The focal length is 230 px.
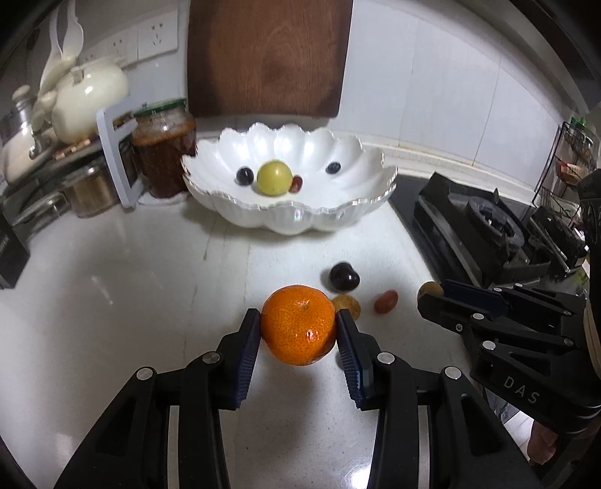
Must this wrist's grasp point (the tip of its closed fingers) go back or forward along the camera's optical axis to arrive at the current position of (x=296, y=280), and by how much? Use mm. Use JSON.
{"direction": "forward", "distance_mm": 94}

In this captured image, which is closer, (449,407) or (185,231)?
(449,407)

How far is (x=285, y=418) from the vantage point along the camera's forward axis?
135mm

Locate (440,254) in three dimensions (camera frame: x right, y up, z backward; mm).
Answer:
(186, 1, -259)

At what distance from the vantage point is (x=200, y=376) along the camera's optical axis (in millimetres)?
63

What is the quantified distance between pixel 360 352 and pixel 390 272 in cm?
17.8

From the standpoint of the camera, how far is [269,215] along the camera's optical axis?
0.659 feet

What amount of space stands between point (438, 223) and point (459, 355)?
0.650ft

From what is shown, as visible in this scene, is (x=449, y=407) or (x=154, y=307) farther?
(x=154, y=307)

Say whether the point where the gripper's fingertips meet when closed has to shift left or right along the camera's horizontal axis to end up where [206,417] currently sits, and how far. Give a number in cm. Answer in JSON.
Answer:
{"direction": "left", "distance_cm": 2.4}

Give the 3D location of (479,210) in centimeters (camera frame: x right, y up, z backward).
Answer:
(29.5, 7.3, -28.5)

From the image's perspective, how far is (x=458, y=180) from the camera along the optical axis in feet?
1.529

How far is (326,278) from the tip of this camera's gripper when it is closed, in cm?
10.2

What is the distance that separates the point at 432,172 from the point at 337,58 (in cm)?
34.2

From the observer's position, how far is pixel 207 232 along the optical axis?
10.43 inches

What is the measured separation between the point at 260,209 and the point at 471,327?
0.181 metres

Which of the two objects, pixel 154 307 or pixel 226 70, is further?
pixel 226 70

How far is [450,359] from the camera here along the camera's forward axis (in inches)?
6.53

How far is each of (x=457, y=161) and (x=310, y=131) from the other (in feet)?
1.271

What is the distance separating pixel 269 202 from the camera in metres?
0.298

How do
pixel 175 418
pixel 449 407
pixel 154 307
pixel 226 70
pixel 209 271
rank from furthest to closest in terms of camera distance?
pixel 226 70
pixel 209 271
pixel 154 307
pixel 175 418
pixel 449 407

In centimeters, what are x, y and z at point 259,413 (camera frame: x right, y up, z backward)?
(-2.8, -11.3, -13.6)

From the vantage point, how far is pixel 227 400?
2.41 inches

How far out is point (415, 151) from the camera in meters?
0.437

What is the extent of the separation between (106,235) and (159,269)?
14.1 centimetres

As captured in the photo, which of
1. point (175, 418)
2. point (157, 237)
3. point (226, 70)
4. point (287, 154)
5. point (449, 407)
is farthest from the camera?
point (287, 154)

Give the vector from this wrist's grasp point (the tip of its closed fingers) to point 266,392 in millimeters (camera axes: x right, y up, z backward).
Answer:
(-23, -66, -18)
